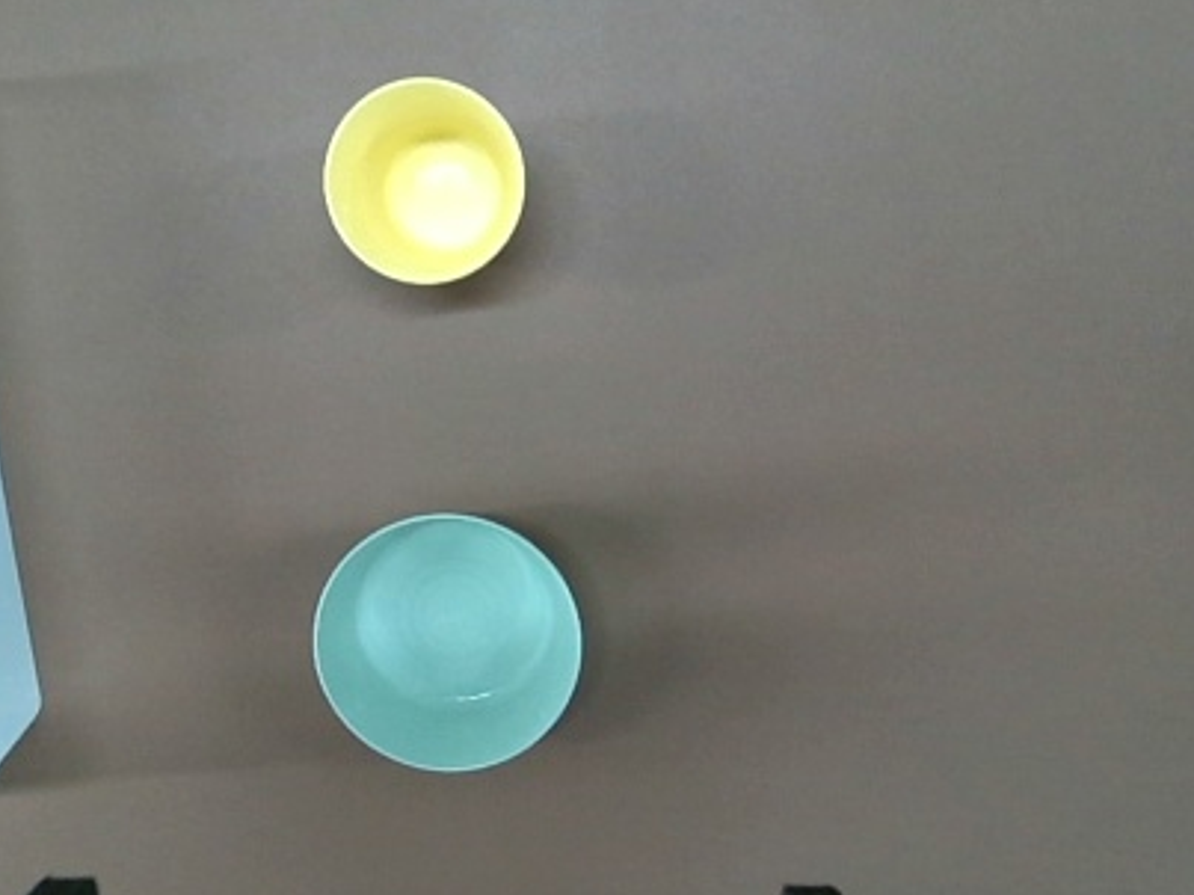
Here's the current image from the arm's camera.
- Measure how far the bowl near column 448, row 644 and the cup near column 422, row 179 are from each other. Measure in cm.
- That's roughly 21.9cm.
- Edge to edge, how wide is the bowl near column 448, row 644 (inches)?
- 4.8in wide.
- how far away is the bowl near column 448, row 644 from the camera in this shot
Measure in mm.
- That's 556mm.
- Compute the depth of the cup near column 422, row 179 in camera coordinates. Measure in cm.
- The cup near column 422, row 179 sits about 51.1cm away.
